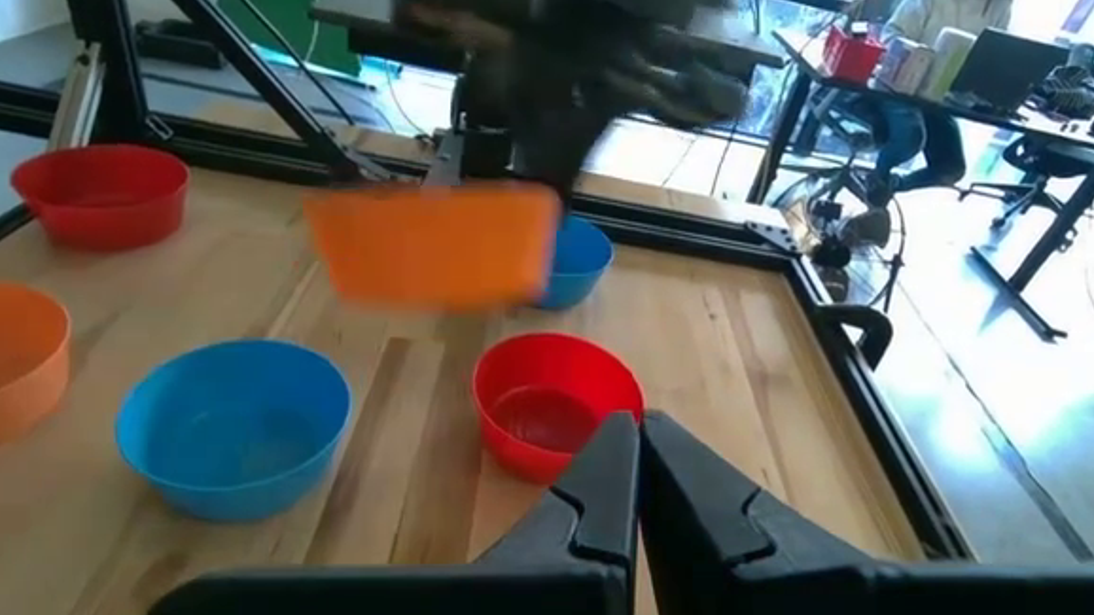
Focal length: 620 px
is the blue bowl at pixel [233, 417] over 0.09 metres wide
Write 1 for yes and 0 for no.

1

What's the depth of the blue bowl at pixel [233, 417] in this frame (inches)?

15.7

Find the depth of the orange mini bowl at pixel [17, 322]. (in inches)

15.2

